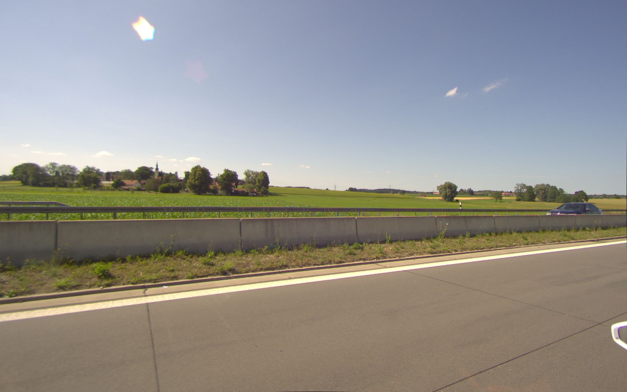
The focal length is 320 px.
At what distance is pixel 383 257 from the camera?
26.7 ft

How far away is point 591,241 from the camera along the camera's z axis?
12.5 m

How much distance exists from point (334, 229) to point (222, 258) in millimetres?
3490

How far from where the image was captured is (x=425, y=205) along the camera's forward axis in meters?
27.7

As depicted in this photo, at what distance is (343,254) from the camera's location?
25.9 feet

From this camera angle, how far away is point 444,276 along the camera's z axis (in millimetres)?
6277

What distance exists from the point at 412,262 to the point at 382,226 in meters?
2.61

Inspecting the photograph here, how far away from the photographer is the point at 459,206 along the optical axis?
3012 cm

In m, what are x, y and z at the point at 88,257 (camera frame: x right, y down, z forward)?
(-4.33, 1.09, 6.11)

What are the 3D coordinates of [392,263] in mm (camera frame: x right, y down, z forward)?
(1744, 1444, 7381)

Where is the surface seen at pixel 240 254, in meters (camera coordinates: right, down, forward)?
(-1.69, 1.20, 7.15)

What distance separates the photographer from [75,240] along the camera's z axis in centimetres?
617

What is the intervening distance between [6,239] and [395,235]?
9.18 metres

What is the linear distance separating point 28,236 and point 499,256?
10536 mm

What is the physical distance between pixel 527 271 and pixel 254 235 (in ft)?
20.3

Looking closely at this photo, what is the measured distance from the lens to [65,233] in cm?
611

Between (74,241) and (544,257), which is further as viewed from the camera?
(544,257)

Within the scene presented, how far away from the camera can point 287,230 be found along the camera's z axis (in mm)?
8426

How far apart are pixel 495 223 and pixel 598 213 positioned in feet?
34.0

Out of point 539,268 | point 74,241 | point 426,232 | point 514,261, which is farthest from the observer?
point 426,232

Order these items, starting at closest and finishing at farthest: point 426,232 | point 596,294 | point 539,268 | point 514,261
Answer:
1. point 596,294
2. point 539,268
3. point 514,261
4. point 426,232

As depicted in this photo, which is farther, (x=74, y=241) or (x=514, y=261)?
(x=514, y=261)
